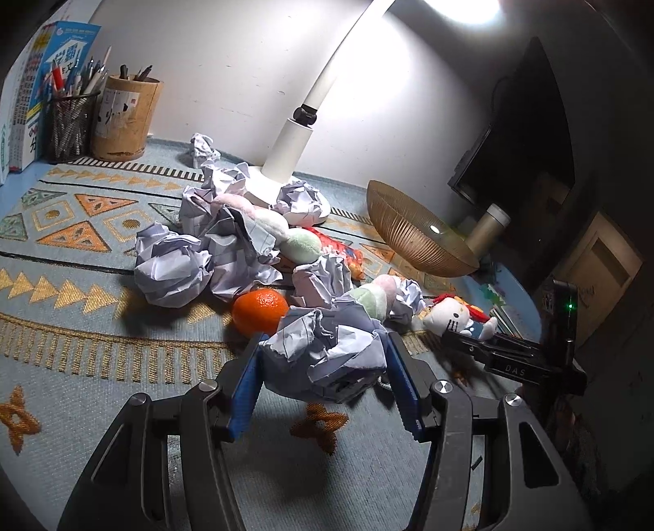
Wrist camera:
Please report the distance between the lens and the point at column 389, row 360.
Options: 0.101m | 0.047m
0.101m
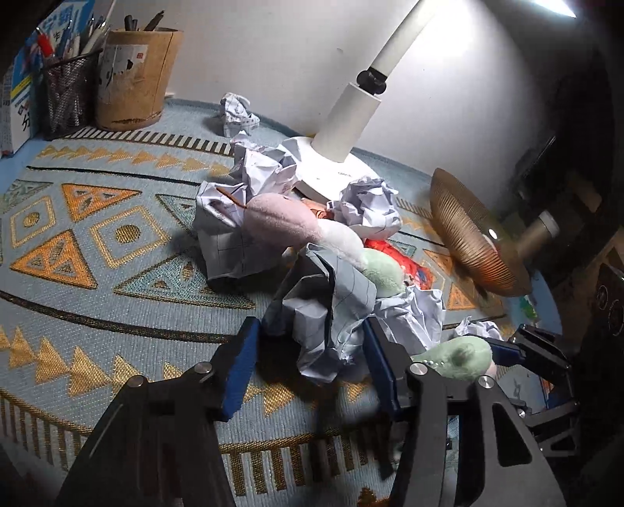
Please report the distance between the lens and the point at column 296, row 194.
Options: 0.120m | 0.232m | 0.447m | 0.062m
0.232m
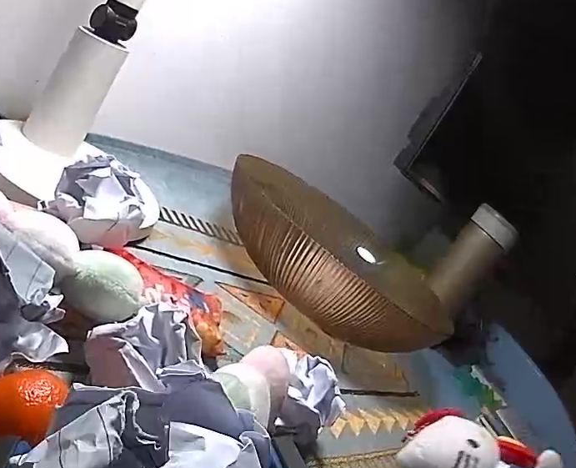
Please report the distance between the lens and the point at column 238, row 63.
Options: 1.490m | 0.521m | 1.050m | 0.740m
0.521m
